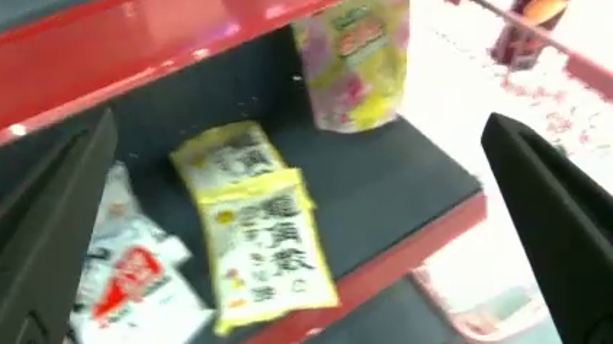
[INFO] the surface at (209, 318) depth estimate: 516 mm
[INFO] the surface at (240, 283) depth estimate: 523 mm
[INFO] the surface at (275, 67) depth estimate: 680 mm
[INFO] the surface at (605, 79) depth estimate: 455 mm
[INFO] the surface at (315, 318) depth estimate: 556 mm
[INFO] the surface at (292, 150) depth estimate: 676 mm
